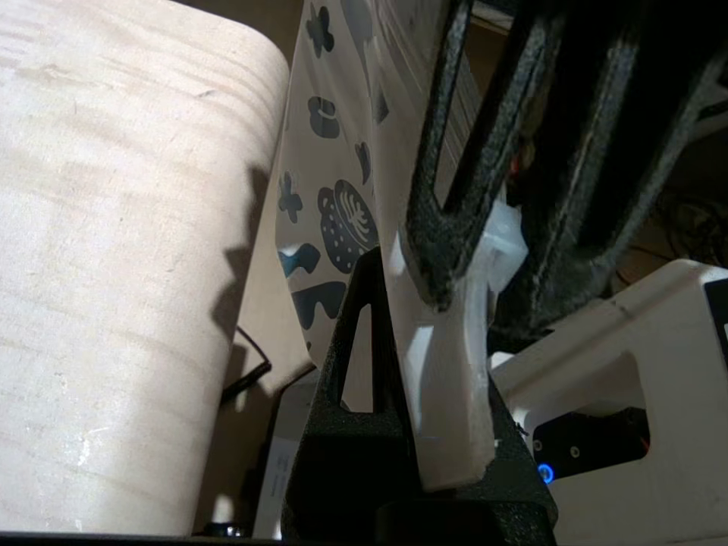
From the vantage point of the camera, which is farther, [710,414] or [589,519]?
[589,519]

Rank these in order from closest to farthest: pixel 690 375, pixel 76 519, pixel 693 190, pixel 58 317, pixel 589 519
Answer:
1. pixel 76 519
2. pixel 58 317
3. pixel 690 375
4. pixel 589 519
5. pixel 693 190

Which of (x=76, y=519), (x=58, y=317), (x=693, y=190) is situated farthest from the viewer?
(x=693, y=190)

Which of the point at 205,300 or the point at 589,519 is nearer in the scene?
the point at 205,300

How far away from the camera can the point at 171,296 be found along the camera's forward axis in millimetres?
214

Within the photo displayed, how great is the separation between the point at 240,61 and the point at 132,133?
0.285ft

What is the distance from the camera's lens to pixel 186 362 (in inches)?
8.14

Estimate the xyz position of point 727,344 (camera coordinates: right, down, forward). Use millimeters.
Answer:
(172, 34, 238)

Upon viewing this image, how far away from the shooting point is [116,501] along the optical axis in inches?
6.79

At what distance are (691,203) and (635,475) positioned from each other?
5.697ft

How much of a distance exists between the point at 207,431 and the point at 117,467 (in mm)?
39

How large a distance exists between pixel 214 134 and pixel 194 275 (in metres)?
0.085

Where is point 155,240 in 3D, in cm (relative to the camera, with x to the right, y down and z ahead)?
(-9.6, -1.5, 22.3)

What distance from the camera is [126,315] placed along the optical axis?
20.3cm

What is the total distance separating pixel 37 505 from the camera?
0.535 feet

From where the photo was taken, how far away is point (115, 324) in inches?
7.87

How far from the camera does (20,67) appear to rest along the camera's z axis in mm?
244

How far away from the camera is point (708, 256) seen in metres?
1.583

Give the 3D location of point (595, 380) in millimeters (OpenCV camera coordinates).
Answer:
(153, 71, 331)

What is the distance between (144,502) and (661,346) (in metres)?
0.265

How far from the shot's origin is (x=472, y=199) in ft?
0.223

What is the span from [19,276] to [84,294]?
1.02 inches

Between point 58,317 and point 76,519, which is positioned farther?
point 58,317
